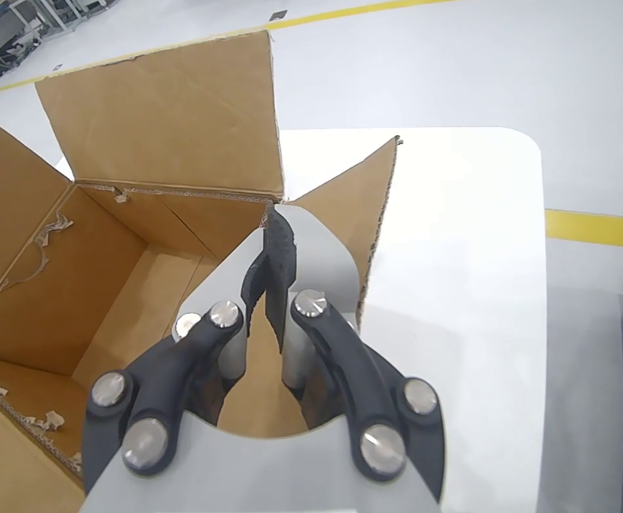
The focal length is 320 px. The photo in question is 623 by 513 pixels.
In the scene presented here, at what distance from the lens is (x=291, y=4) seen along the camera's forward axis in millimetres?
2090

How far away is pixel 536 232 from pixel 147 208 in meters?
0.439

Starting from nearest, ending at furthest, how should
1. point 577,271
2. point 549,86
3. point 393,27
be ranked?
point 577,271
point 549,86
point 393,27

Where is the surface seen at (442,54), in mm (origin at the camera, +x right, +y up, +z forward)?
(628, 962, 1461)

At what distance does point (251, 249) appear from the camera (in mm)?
114

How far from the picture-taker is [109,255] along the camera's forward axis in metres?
0.425

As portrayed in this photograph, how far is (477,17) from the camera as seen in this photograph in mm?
1534

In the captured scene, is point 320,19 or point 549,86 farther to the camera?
point 320,19

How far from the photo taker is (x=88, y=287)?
1.323ft

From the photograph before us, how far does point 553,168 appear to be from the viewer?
3.491 ft

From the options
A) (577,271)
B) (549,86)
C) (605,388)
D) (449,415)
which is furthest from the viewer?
(549,86)

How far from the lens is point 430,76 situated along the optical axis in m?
1.409

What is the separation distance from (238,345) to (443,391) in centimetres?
28.3

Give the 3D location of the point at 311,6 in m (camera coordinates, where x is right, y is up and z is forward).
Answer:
(0.005, 1.729, 2.008)

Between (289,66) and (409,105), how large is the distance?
79.2 centimetres

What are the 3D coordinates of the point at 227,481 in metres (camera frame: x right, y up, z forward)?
(-0.015, -0.039, 0.055)

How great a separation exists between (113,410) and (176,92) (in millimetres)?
250

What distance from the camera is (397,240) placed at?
15.29 inches

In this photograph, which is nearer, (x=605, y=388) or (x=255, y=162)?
(x=255, y=162)

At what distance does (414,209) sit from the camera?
402 mm

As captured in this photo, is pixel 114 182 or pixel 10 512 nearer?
pixel 10 512

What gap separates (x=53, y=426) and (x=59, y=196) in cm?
26.7

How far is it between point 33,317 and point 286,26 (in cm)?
228.9
